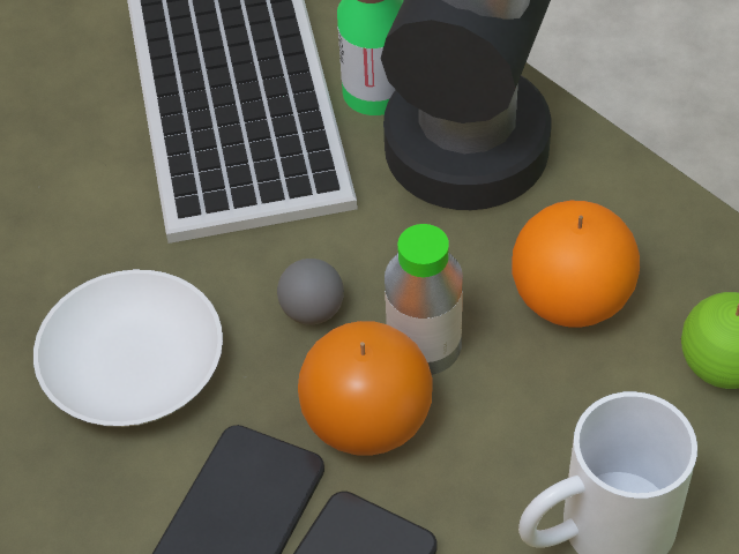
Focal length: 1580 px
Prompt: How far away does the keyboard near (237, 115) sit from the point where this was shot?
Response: 43.9 in.

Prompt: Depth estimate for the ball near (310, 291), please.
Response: 39.2 in.

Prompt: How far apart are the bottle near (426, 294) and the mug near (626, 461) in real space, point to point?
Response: 6.1 in.

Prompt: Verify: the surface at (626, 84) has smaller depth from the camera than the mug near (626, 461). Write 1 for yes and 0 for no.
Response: 0

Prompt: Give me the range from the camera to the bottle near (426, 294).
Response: 36.9 in.

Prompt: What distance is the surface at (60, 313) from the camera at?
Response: 39.9 in.

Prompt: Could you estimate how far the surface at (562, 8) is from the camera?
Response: 83.5 in.

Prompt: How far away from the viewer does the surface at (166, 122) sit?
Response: 43.9 in.

